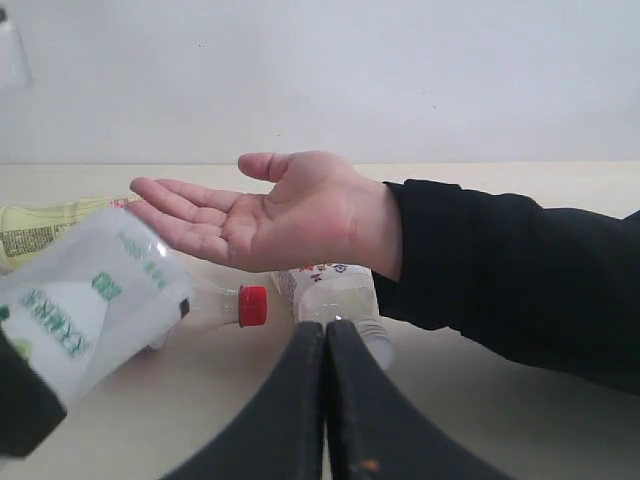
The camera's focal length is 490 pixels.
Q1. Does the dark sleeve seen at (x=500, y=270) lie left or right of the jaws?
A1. Should be right.

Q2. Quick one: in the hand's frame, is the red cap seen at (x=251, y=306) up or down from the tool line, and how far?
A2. For the arm to point straight at the red cap seen at (x=251, y=306), its up/down shift in the gripper's frame is 4.4 inches down.

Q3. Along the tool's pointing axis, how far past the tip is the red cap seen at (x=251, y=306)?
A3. Around 8.5 inches to go.

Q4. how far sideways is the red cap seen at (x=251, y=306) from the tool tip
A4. 1.9 inches to the left, roughly.

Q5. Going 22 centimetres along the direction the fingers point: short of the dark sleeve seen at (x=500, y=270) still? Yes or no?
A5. No.

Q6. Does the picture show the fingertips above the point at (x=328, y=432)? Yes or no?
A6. Yes.

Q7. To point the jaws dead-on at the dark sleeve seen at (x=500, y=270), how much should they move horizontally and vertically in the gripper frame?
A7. Shift 3.7 inches to the right and 1.5 inches down.

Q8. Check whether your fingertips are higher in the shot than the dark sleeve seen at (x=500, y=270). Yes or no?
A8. No.

